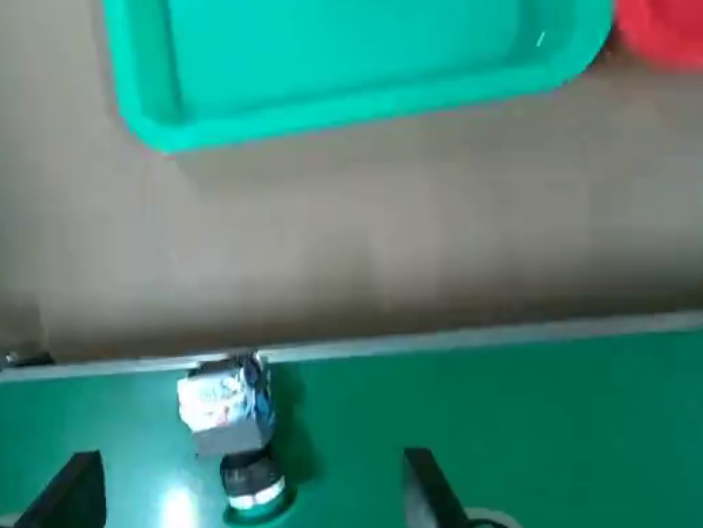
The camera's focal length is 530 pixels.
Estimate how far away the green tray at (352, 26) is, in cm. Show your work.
True size ≈ 26.6 cm
Edge pixels: (109, 47), (601, 47)
Apparent size = 601 - 109 = 492 px
Depth = focal length * true size / apparent size = 530 * 26.6 / 492 = 28.7 cm
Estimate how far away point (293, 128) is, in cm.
28.5
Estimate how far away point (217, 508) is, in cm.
27.4
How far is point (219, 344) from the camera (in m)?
0.342
